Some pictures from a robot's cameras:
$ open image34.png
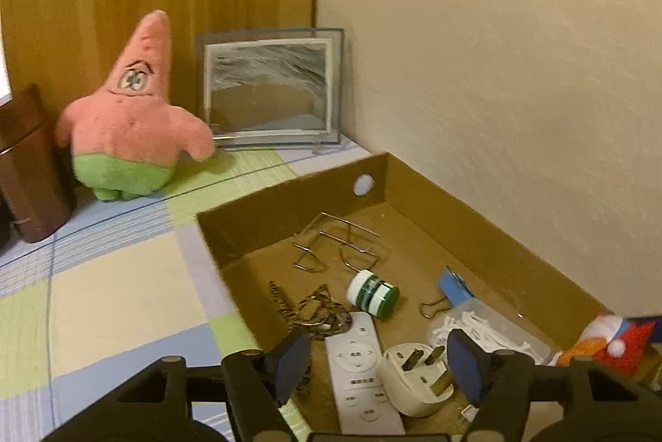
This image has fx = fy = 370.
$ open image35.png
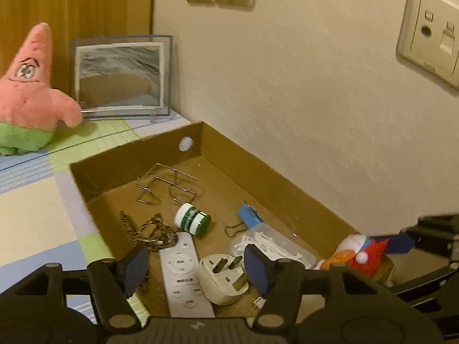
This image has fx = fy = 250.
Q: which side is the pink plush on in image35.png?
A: left
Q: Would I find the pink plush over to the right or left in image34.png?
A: left
